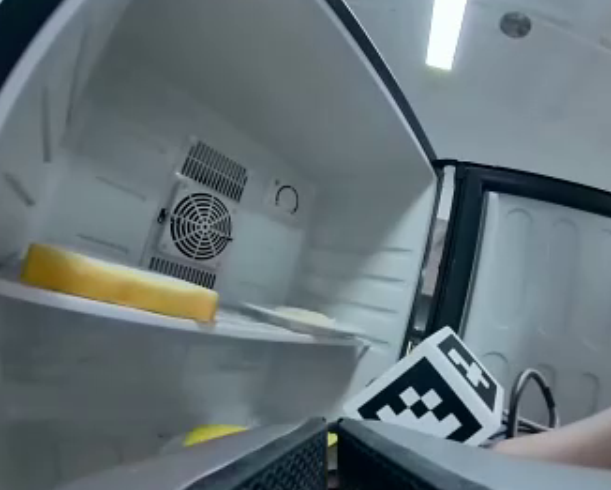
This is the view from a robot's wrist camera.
Depth comparison of the yellow block at x=119, y=284 and the surface at x=180, y=119: the farther is the surface at x=180, y=119.
From the lens, the surface at x=126, y=111 is about 263mm away.
Looking through the camera, the surface at x=435, y=102 is about 2784mm away.
In camera coordinates, the surface at x=280, y=382 has a depth of 393mm.
The surface at x=561, y=124 has a depth from the camera of 2303mm.
The camera sees the surface at x=373, y=335 at a depth of 331mm.
By my estimate, the surface at x=111, y=387 is 257mm from the camera.
